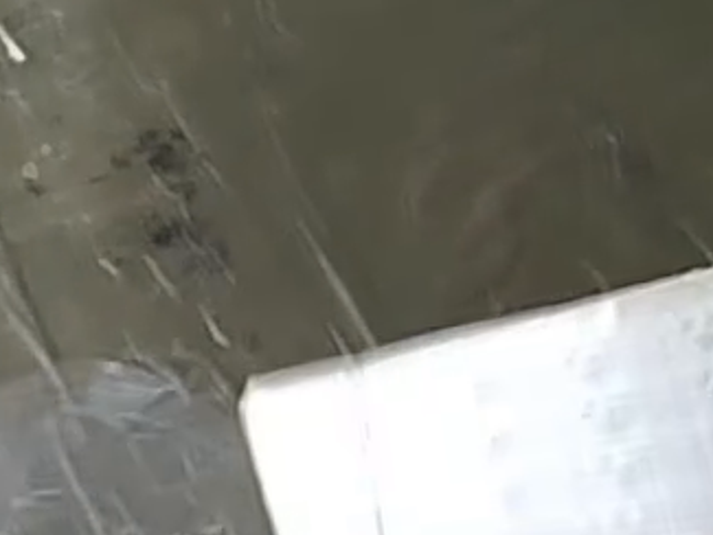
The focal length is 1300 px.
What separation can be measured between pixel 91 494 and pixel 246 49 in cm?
22.3

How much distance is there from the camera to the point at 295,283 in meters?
0.600

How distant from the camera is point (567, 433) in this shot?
503 mm

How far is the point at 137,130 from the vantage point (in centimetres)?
61.0

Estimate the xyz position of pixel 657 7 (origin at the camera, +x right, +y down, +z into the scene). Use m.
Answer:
(0.145, -0.128, 0.658)

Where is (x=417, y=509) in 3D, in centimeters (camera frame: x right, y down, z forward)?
(2.1, 9.1, 51.2)

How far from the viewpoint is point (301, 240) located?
60.7cm

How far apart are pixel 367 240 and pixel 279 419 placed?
116mm

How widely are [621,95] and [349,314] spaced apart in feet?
0.573

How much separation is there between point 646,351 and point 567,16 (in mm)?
220

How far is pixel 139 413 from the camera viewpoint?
569 mm

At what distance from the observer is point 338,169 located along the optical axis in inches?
24.43

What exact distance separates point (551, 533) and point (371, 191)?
0.187 m

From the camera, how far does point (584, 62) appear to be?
2.142 ft

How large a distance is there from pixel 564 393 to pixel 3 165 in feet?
0.892

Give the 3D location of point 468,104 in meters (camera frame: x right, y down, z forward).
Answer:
(0.053, -0.079, 0.639)

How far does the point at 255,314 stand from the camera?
593 mm

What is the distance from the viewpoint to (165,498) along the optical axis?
1.842 ft
